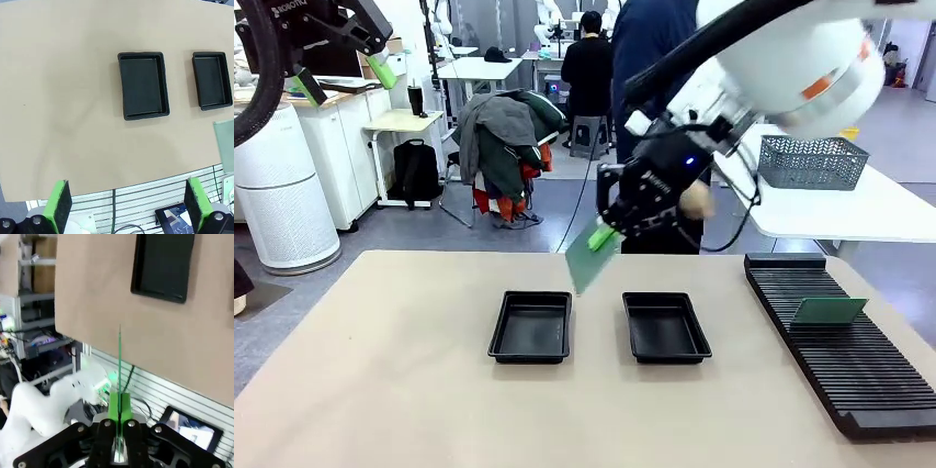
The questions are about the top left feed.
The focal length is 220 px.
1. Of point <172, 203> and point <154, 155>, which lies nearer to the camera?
Point <154, 155>.
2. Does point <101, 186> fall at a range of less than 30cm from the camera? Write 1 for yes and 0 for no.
0
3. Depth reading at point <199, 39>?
About 67.2cm.
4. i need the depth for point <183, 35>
About 65.9cm.
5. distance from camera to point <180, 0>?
About 65.4cm.
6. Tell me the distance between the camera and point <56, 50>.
About 57.7cm.
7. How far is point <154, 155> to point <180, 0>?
About 53.5cm.
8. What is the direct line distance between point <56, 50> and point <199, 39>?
About 46.7cm.
